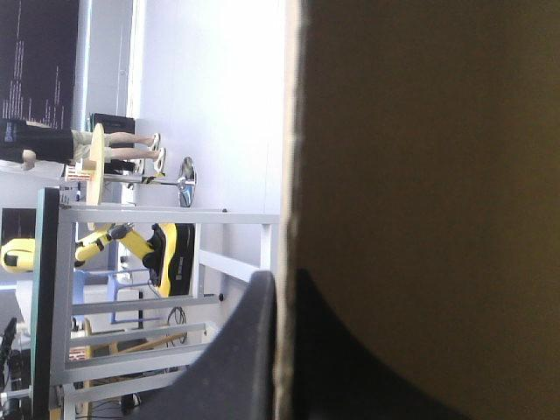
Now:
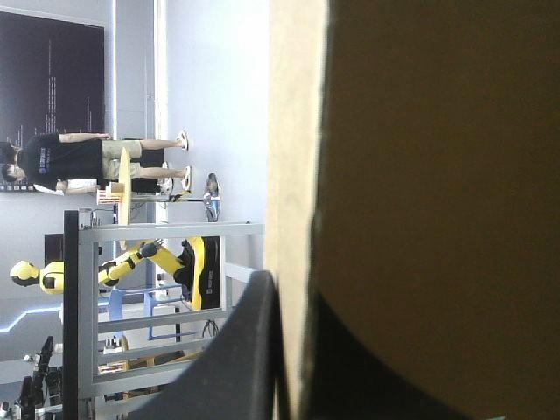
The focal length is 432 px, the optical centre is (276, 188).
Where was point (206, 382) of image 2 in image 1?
on the gripper
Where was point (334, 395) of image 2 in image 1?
on the gripper
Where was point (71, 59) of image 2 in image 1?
[41, 24]
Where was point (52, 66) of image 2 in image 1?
[20, 30]
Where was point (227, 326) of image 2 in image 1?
on the gripper
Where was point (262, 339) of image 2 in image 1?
on the gripper
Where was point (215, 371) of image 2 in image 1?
on the gripper
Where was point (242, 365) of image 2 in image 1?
on the gripper
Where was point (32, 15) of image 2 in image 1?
out of view
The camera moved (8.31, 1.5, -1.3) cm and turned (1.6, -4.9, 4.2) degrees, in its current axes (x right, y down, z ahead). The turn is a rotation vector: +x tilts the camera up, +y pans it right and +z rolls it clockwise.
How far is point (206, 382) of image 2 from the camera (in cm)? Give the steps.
Match in image 1: it moves with the camera, so can't triangulate
Depth ≈ 6.8 cm
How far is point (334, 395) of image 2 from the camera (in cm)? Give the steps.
Match in image 1: it moves with the camera, so can't triangulate
Depth ≈ 6.3 cm
